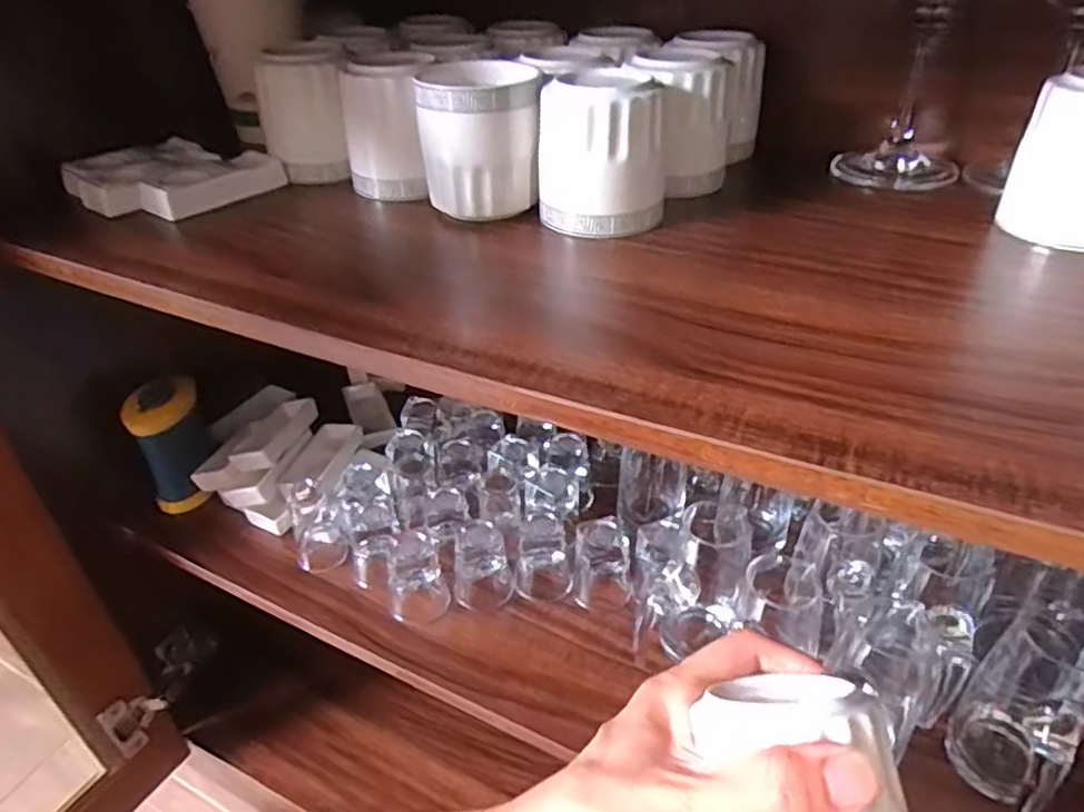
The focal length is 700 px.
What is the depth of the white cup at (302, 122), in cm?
41.8
